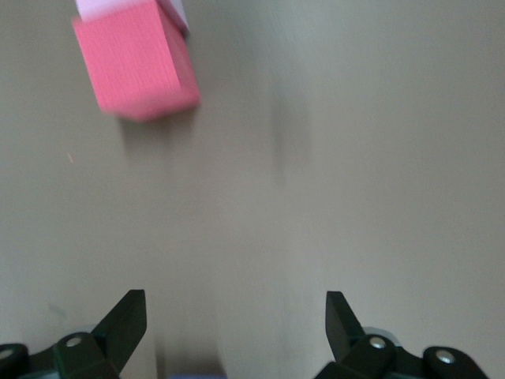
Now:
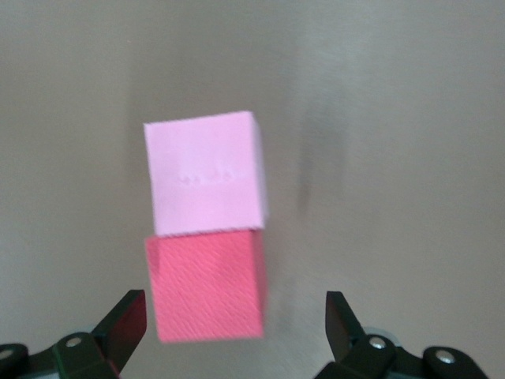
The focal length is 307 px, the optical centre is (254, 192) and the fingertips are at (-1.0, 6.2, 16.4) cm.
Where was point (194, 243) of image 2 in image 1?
[113, 21]
